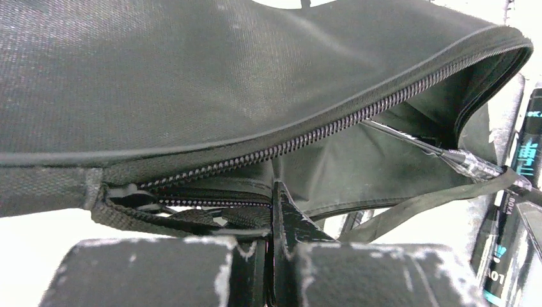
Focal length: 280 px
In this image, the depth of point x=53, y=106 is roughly 4.2 inches.
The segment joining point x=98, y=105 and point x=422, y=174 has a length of 12.8 inches.
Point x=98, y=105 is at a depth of 4.4 inches.
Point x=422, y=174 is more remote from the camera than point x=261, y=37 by 6.6 inches.
